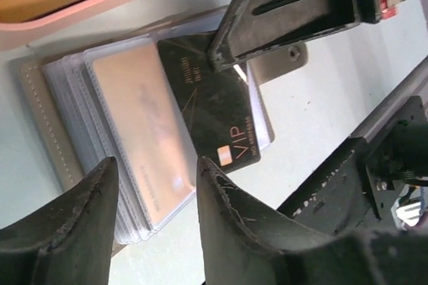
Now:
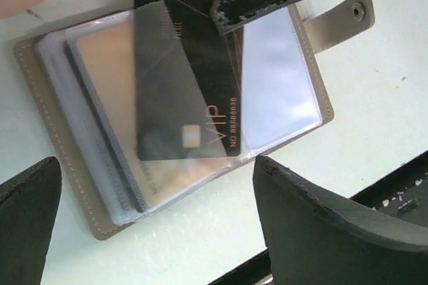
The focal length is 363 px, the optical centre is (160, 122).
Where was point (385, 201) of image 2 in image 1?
[305, 202]
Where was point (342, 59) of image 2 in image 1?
[273, 89]
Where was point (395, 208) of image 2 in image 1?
[312, 207]
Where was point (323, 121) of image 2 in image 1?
[270, 141]
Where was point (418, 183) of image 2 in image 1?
[323, 185]
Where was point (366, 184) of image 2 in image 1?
[292, 190]
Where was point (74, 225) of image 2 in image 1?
hidden
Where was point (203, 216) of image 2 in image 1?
[182, 232]
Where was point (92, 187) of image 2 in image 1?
hidden
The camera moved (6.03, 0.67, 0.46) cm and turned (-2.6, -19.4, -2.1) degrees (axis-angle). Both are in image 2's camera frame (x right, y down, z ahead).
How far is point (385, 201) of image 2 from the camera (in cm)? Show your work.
Same point in image 1: (305, 202)
Lens distortion: small
Without the rotation = (305, 202) rotated by (2.6, 19.4, 2.1) degrees = (471, 210)
Shift in x = 471 - 385 = 86 px
Pixels from centre = 471 - 160 = 311 px
Depth = (focal length · move right - pixels from centre · move ahead) / shift = (363 · 6.03 - 311 · 0.46) / 86 = (2188.89 - 143.06) / 86 = 2045.83 / 86 = 23.8 cm
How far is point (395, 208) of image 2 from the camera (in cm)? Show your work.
Same point in image 1: (312, 207)
Lens distortion: small
Without the rotation = (312, 207) rotated by (2.6, 19.4, 2.1) degrees = (481, 217)
Shift in x = 481 - 395 = 86 px
Pixels from centre = 481 - 160 = 321 px
Depth = (focal length · move right - pixels from centre · move ahead) / shift = (363 · 6.03 - 321 · 0.46) / 86 = (2188.89 - 147.66) / 86 = 2041.23 / 86 = 23.7 cm
